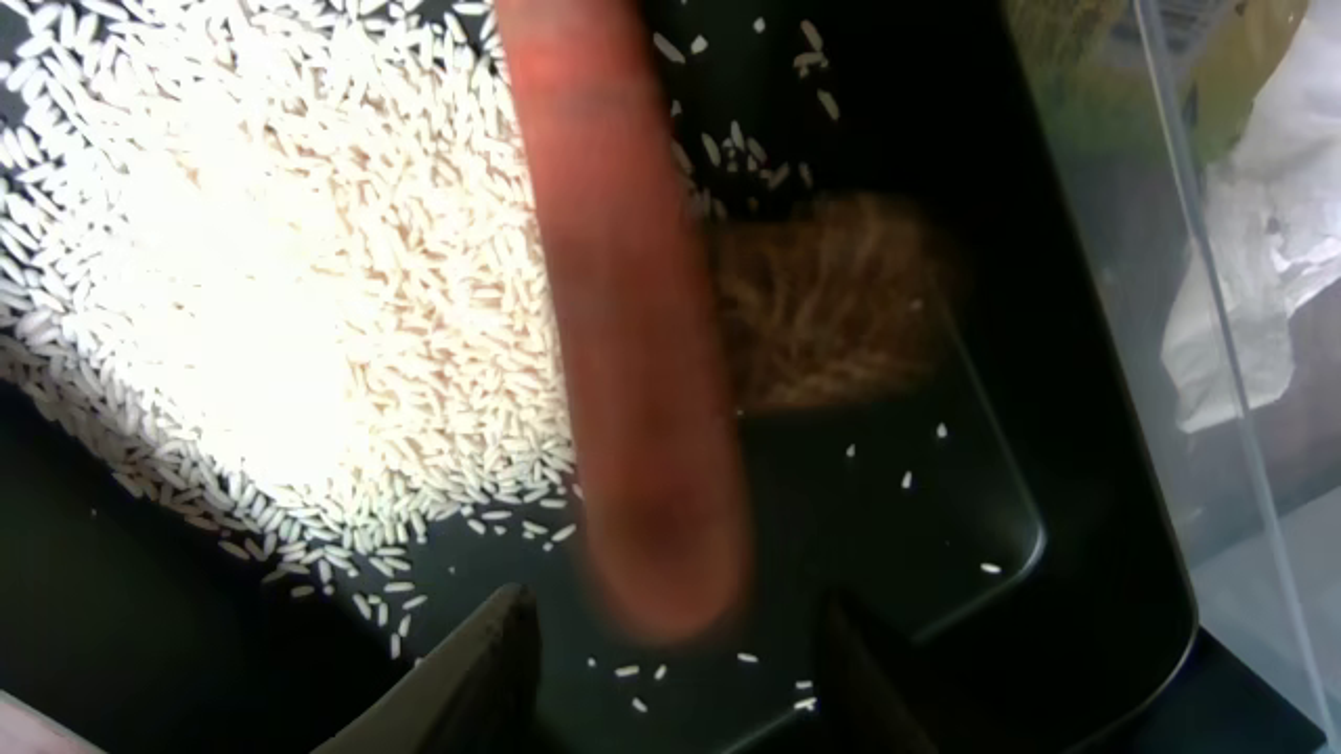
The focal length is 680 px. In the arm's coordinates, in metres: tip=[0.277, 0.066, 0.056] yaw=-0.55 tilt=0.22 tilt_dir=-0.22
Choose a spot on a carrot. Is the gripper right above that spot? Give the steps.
Carrot: pixel (644, 373)
Where the gripper would land: (611, 420)
Error right in the picture ~ 0.005 m
Error up in the picture ~ 0.016 m
Picture right, in the arm's axes = (cos(yaw), sin(yaw)) = (cos(-0.55), sin(-0.55)) = (0.853, -0.523)
Picture up, in the arm's axes = (-sin(yaw), cos(yaw)) = (0.523, 0.853)
Move = error right * picture right + error up * picture up = 0.005 * (0.853, -0.523) + 0.016 * (0.523, 0.853) = (0.013, 0.011) m
Goal = tip + move = (0.277, 0.066) + (0.013, 0.011) = (0.290, 0.077) m
Distance to move = sqrt(0.013**2 + 0.011**2) = 0.017 m
Lined up (within 0.02 m)? 0.017 < 0.02, so yes
